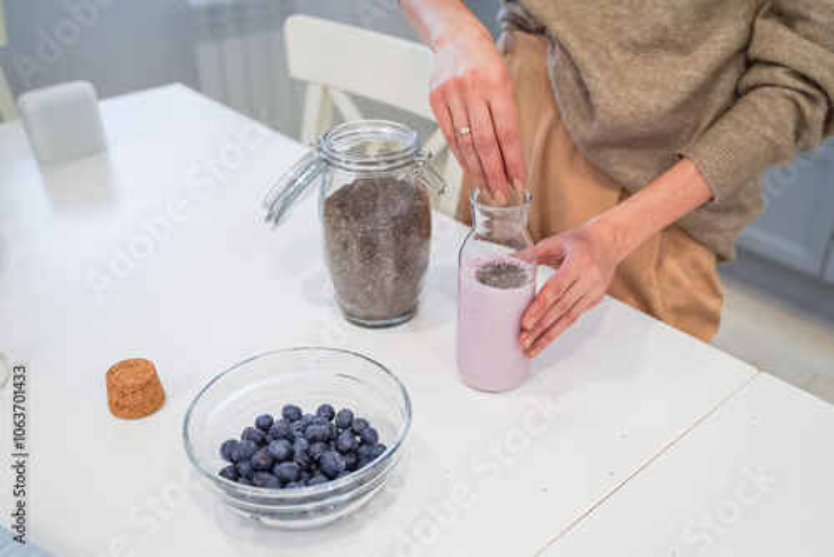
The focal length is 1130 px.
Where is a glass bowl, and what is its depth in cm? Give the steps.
Location: (307, 394)
Opposite edges: (185, 449), (411, 407)
Apparent size = √((411 - 185)² + (449 - 407)²) = 230 px
True size ≈ 20.1 cm
Depth = focal length · true size / apparent size = 1130 · 20.1 / 230 = 98.8 cm
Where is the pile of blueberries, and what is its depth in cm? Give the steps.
Location: (301, 449)
Opposite edges: (224, 459), (377, 436)
Apparent size = √((377 - 224)² + (459 - 436)²) = 155 px
True size ≈ 12.7 cm
Depth = focal length · true size / apparent size = 1130 · 12.7 / 155 = 92.6 cm
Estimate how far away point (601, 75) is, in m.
1.219
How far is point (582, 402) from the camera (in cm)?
104.6
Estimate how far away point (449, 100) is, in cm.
105.7
